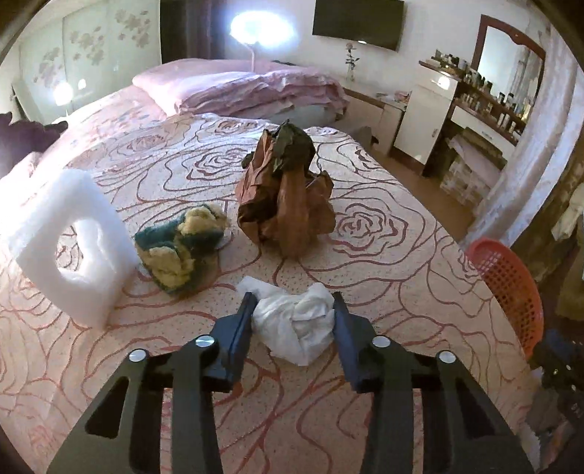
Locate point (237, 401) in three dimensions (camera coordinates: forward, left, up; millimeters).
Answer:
(91, 28, -83)

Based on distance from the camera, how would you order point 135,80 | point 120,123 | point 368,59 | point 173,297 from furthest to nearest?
point 368,59
point 135,80
point 120,123
point 173,297

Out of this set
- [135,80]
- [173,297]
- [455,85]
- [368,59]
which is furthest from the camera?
[368,59]

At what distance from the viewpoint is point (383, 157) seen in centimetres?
150.1

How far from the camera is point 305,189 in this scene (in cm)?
13.0

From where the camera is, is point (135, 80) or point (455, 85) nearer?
point (455, 85)

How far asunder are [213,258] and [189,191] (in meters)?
0.08

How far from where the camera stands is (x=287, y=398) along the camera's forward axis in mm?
95

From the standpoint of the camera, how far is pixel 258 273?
14.3cm

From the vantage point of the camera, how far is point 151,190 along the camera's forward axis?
7.25 inches

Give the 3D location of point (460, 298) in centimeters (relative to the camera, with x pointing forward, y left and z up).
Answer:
(14.4, -13.7, -4.9)

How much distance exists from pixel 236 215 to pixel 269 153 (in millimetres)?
63

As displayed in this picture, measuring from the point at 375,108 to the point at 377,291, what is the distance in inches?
65.63

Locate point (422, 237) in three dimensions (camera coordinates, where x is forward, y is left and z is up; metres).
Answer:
(0.182, -0.118, 0.001)

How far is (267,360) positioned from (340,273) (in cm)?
7.4

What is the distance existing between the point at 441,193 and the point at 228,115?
55.60 inches

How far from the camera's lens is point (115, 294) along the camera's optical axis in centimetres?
10.9

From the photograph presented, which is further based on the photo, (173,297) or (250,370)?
(173,297)

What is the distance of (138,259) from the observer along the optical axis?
0.13 metres

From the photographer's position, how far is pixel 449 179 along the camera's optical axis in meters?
1.28

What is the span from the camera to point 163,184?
191mm

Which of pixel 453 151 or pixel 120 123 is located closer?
pixel 120 123

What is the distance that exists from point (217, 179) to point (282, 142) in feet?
0.34
